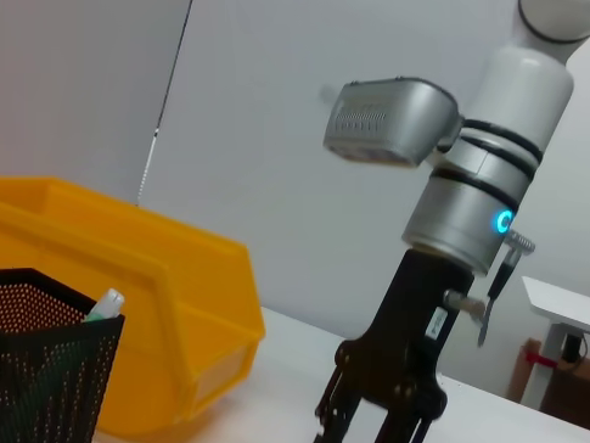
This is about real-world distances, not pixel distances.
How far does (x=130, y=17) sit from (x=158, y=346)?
0.43 m

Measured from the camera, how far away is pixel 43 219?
459 mm

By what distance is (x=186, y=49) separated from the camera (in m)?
0.87

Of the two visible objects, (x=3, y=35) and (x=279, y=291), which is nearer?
(x=3, y=35)

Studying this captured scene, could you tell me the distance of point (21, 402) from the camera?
0.31 meters

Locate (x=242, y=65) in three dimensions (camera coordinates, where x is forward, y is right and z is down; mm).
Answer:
(862, -61, -183)

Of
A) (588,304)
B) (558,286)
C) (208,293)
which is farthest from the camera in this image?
(558,286)

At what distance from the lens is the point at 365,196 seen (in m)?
0.85

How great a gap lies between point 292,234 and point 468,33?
0.972ft

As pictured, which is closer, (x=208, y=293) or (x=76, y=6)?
(x=208, y=293)

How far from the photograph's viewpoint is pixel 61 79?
681 mm

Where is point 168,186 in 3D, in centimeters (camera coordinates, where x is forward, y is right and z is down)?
(89.6, -15.4, -4.2)

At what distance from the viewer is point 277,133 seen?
0.86m

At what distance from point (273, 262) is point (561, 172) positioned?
179.9 centimetres

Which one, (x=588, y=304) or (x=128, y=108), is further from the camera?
(x=588, y=304)

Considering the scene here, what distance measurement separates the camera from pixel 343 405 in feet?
1.50

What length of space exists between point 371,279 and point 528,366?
1555 mm

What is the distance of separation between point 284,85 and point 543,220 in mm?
1805

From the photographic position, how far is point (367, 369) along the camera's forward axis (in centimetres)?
45.0

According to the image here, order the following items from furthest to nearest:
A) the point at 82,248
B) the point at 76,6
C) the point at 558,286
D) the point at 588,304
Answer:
the point at 558,286, the point at 588,304, the point at 76,6, the point at 82,248

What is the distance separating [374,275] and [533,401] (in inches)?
57.00

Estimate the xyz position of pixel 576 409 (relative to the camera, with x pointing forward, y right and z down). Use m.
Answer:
(2.176, 0.806, 0.541)

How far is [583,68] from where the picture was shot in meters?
2.38
